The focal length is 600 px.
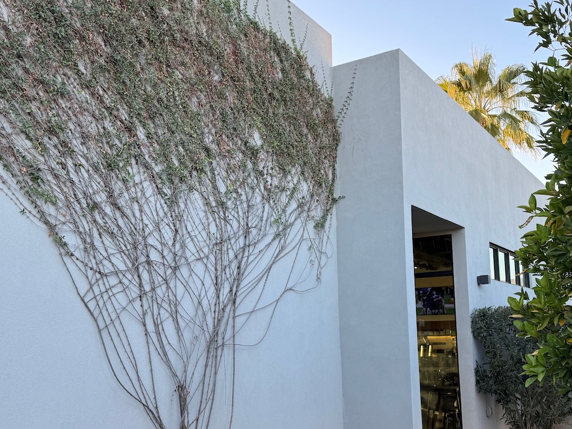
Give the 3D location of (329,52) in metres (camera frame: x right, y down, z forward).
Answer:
(0.53, -1.93, 7.41)

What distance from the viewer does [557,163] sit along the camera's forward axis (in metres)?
2.63

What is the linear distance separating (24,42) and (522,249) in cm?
315

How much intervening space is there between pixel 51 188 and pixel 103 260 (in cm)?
58

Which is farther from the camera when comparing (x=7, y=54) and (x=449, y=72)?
(x=449, y=72)

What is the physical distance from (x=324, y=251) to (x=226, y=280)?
176 cm

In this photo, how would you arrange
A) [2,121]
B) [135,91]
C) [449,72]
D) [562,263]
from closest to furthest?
[562,263], [2,121], [135,91], [449,72]

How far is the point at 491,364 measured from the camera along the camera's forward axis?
25.8ft

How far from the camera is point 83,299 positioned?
393cm

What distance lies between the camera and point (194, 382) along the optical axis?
463 centimetres

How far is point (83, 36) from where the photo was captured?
427 cm

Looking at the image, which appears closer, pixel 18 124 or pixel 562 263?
pixel 562 263

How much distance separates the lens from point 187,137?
4.90 metres

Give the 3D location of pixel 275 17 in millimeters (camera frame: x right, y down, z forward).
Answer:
(-105, -2000, 6395)

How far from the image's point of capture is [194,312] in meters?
4.75

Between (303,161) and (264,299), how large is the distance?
1604mm

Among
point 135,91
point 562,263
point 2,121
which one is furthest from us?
point 135,91

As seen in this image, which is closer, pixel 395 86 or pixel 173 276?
pixel 173 276

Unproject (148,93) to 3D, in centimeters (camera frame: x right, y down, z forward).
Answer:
(-102, -90, 465)

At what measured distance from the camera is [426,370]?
842cm

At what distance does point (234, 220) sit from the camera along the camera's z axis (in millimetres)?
5269

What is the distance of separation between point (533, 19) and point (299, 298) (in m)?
3.84

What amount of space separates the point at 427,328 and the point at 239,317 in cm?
419
